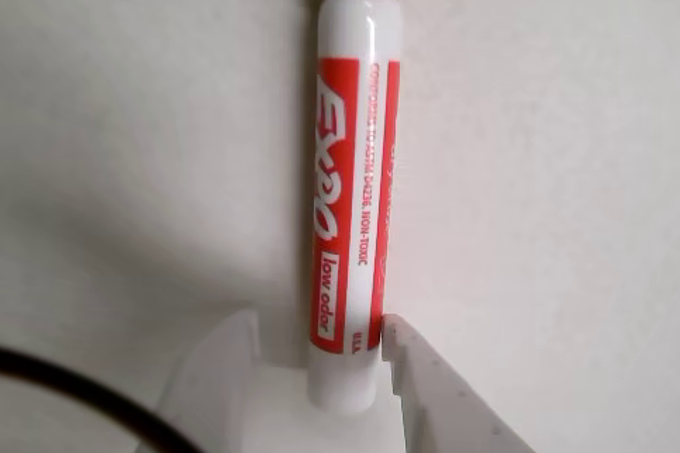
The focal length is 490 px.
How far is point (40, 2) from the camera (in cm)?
10.2
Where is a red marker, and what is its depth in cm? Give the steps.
Pixel: (352, 199)
Opposite edges: (316, 164), (393, 166)
Size in pixels = √((393 - 316)² + (166 - 164)²) = 77 px
Actual size ≈ 1.7 cm
Depth = focal length · actual size / size in pixels = 490 · 1.7 / 77 = 10.8 cm
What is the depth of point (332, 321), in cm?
12.1
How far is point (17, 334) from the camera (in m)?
0.131
